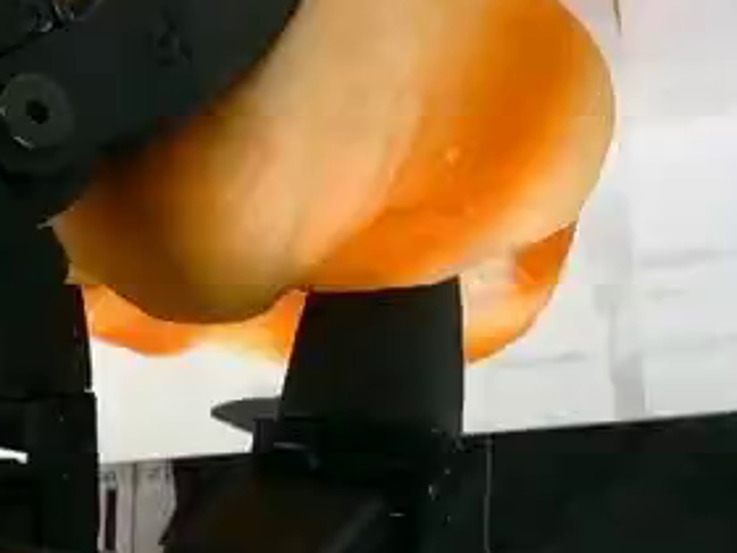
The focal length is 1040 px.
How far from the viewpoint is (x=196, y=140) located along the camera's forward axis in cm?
10.9

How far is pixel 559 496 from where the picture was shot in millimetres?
754

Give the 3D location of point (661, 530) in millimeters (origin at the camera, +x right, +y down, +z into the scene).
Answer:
(205, 179, 728)

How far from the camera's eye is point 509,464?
77.2cm

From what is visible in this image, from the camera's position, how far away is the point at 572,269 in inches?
11.20

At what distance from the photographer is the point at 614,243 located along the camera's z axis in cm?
26.6

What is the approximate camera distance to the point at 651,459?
0.738 m

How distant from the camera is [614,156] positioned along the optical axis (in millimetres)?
218

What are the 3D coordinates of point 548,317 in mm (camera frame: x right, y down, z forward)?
(55, 13, 325)

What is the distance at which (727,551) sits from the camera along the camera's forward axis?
0.714m

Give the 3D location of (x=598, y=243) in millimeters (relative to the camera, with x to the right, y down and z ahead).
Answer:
(57, -8, 266)

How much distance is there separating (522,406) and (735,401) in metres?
0.088

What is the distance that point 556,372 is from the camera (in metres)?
0.389
